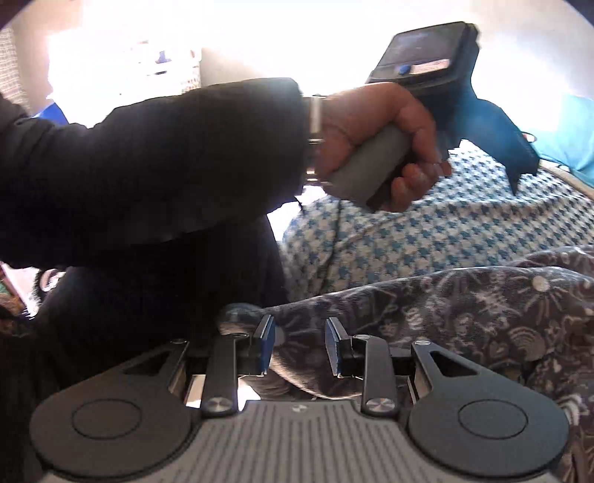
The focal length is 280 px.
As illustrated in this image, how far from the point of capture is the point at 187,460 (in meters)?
0.038

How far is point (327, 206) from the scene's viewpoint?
351mm

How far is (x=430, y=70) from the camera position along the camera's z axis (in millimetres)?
137

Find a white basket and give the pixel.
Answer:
(163, 67)

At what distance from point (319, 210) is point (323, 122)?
0.648 ft

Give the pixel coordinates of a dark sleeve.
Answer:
(167, 159)

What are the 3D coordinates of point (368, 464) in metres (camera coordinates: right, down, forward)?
(0.013, 0.037, 0.038)

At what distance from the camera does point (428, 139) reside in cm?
15.6

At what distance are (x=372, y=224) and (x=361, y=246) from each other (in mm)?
32

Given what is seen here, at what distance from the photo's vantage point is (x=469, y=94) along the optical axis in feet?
0.479

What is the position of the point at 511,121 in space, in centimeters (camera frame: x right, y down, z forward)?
(17.0, -10.9, 15.1)

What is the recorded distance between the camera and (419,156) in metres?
0.164

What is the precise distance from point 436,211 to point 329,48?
0.649m

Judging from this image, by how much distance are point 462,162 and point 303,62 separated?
0.562 meters

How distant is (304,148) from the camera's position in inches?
6.20

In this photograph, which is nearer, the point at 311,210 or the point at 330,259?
the point at 330,259

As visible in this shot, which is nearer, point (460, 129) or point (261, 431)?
point (261, 431)

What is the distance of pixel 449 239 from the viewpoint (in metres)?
0.274

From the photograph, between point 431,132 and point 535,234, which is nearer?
point 431,132

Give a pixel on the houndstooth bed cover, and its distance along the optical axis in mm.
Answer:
(426, 230), 288 mm
